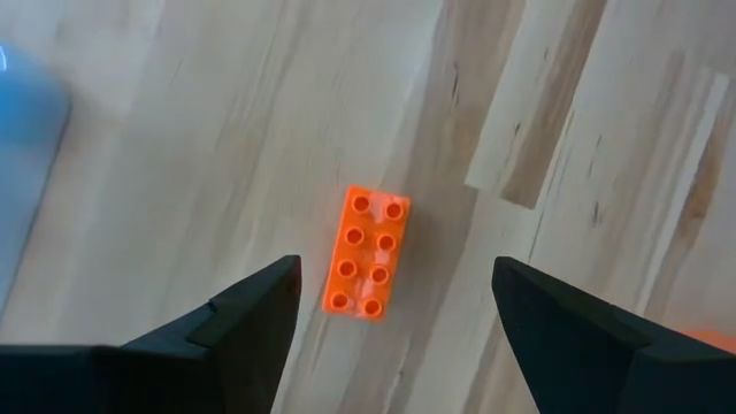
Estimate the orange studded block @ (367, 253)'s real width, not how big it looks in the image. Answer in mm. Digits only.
32
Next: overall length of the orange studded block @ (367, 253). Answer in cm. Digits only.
6.3
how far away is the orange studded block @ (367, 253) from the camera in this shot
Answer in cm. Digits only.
18.4
